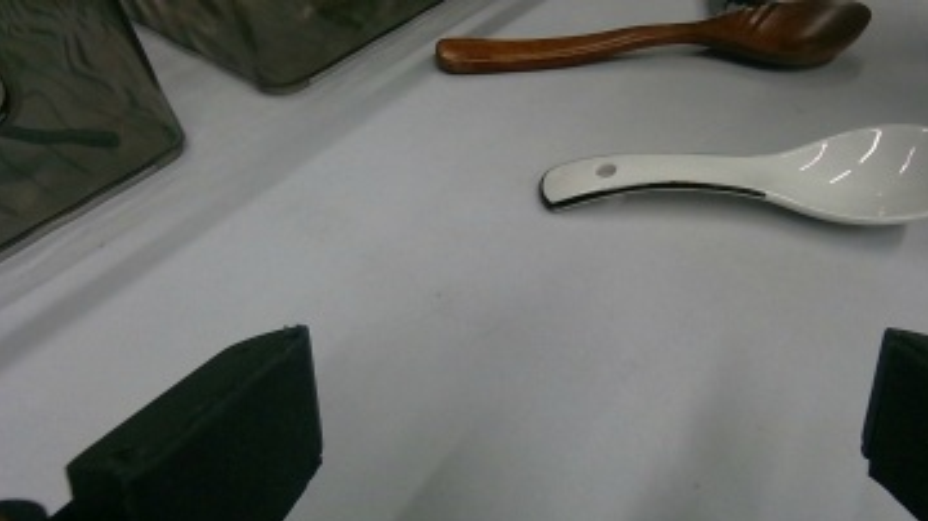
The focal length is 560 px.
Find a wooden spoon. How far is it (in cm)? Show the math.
Position in the image: (779, 32)
Edges: (439, 42), (861, 33)
Size in pixels = √((861 − 439)² + (42 − 33)²) = 422 px
Actual size ≈ 17.2 cm
Depth = focal length × actual size ÷ size in pixels = 560 × 17.2 ÷ 422 = 22.8 cm
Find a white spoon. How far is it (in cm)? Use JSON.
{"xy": [885, 174], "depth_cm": 18.1}
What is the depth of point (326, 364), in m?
0.137
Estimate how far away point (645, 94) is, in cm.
21.8
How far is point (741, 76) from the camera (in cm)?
23.3
